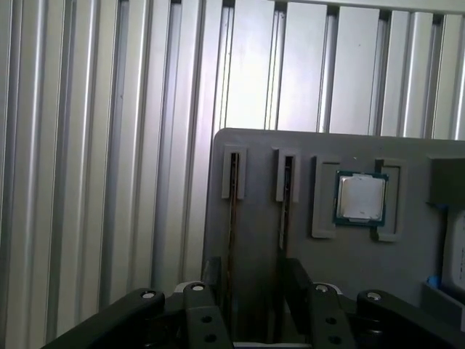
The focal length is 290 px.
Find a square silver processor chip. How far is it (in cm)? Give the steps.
Position in the image: (360, 194)
Opposite edges: (359, 221), (362, 173)
Size in pixels = sqrt((362 - 359)**2 + (221 - 173)**2) = 48 px
Actual size ~ 3.3 cm
Distance = focal length * actual size / size in pixels = 290 * 3.3 / 48 = 19.9 cm
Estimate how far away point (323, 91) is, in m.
0.214
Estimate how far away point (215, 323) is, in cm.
8.7
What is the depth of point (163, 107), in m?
0.216
